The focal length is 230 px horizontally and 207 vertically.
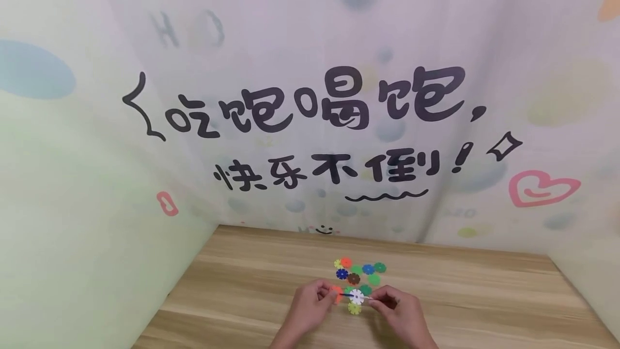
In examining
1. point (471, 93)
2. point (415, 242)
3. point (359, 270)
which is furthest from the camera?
point (415, 242)

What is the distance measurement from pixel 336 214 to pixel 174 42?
0.58 metres

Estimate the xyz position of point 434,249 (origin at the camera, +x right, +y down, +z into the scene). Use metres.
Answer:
(0.365, 0.243, 0.681)

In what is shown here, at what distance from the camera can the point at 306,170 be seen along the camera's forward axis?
59.0 centimetres

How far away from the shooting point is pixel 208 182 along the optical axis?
0.64 meters

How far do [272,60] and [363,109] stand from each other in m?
0.20

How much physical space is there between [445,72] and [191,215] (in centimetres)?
72.6

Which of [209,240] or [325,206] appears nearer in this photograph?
[325,206]

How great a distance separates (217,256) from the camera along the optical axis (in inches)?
27.39

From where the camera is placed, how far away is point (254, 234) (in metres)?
0.78

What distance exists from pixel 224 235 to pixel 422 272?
61.5 centimetres

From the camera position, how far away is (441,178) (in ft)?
1.75

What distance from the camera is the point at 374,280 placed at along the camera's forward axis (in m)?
0.61

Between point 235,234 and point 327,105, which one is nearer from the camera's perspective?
point 327,105

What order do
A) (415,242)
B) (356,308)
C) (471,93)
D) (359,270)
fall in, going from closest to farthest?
(471,93) → (356,308) → (359,270) → (415,242)

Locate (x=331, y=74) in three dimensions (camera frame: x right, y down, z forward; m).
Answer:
(0.037, -0.205, 0.428)

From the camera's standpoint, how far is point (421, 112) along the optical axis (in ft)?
1.42

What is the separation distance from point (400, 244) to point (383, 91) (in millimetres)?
518

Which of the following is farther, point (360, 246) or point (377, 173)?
point (360, 246)

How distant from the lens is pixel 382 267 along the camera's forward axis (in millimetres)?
640

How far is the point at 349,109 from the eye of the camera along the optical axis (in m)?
0.46

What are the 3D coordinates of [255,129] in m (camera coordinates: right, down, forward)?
(-0.123, -0.109, 0.509)

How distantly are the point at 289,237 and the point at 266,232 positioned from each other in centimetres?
8.2
